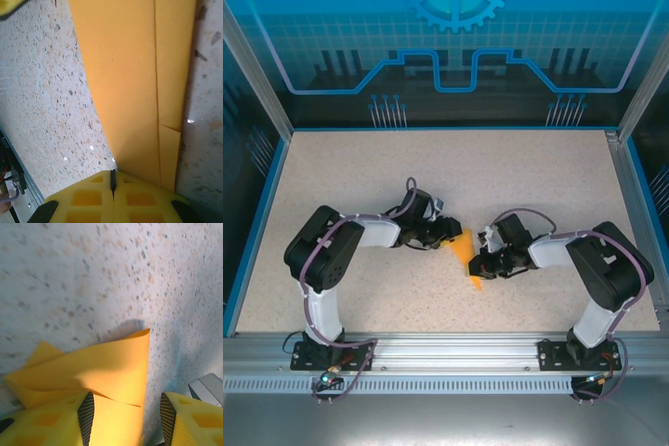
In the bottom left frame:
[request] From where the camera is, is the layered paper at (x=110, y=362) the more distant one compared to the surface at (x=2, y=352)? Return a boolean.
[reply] true
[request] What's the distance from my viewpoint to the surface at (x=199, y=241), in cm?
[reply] 15.9 centimetres
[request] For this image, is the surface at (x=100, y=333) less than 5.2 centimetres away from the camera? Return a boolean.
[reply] false
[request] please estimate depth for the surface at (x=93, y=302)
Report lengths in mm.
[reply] 88 millimetres
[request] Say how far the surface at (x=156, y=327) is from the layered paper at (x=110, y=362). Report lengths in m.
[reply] 0.053 metres
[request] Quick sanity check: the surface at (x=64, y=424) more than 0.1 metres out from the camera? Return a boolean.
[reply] false
